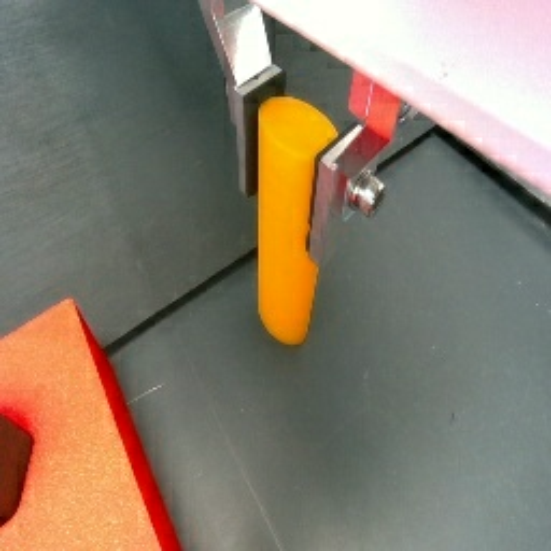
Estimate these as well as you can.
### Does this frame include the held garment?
No

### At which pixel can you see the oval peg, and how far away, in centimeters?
(289,216), 13.9 cm

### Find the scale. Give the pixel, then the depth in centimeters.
I don't see any scale in this image.

